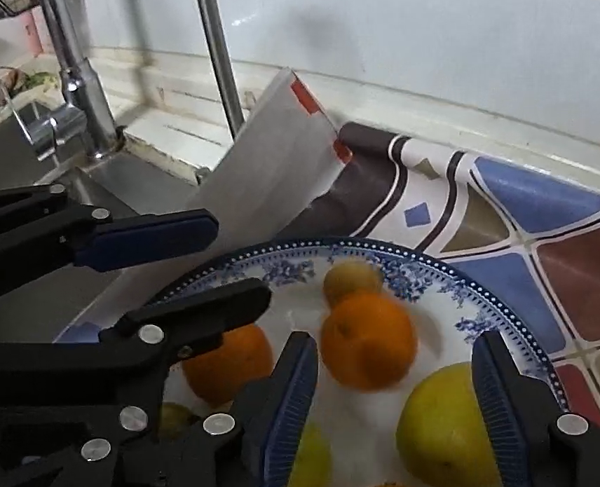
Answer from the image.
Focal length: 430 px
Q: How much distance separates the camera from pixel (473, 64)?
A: Somewhere near 20.8 cm.
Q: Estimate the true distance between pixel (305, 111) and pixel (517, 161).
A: That's roughly 12.4 cm.
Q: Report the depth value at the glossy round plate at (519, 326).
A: Close to 17.3 cm.
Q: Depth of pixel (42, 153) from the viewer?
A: Its depth is about 37.7 cm.
